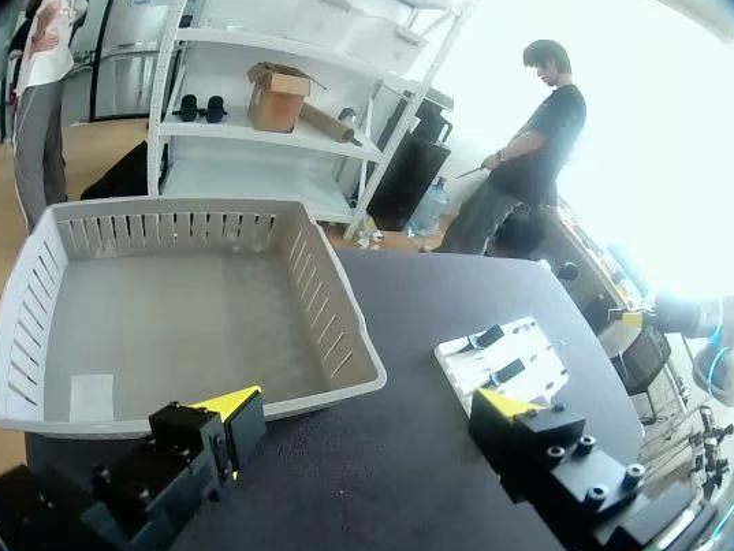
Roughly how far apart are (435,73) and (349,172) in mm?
861

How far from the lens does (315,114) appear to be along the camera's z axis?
1281 mm

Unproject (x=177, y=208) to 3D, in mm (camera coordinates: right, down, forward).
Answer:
(-209, -76, 261)

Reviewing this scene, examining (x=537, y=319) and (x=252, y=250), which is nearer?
(x=252, y=250)

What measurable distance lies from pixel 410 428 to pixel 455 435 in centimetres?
6.0

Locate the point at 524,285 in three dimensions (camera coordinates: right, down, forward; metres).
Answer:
(0.383, 0.020, 0.629)

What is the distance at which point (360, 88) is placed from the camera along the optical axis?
4.727 ft

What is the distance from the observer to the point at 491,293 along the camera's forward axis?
0.524 meters

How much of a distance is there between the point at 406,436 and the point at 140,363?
0.264 meters

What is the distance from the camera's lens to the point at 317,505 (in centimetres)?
17.5

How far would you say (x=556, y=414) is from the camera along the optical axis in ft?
0.216

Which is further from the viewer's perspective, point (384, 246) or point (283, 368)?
point (384, 246)

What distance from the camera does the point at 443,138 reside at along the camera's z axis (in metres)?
1.669

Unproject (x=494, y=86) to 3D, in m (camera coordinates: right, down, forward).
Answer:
(0.985, -1.480, 1.730)

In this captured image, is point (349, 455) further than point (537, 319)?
No

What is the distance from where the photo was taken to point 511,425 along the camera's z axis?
2.75 inches

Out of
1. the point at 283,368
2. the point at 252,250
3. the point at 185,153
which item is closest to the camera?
the point at 283,368

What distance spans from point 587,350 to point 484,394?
2.370 feet

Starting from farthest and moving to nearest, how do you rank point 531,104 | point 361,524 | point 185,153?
point 531,104 → point 185,153 → point 361,524

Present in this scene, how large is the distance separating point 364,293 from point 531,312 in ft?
1.323

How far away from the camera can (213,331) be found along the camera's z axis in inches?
9.80

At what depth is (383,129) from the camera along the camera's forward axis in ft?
5.546

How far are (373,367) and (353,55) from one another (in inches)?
49.16
